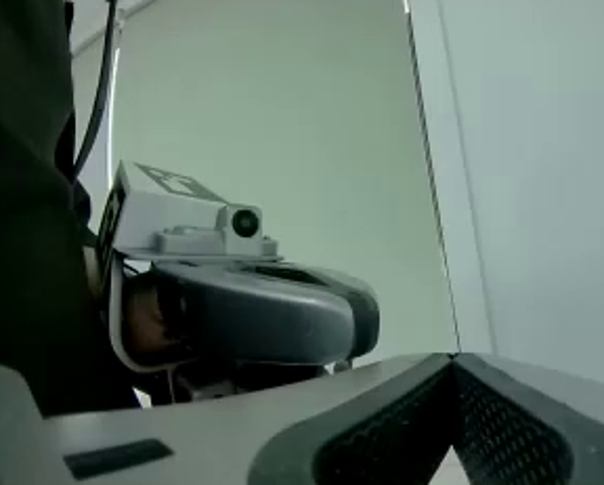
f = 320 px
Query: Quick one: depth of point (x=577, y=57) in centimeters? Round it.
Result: 57
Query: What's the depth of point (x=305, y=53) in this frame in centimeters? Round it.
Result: 109
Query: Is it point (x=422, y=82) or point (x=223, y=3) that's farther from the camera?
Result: point (x=223, y=3)
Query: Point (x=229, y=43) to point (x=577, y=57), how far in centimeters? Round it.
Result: 133
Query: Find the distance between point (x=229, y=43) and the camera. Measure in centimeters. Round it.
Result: 127
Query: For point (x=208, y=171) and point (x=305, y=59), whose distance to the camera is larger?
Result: point (x=208, y=171)
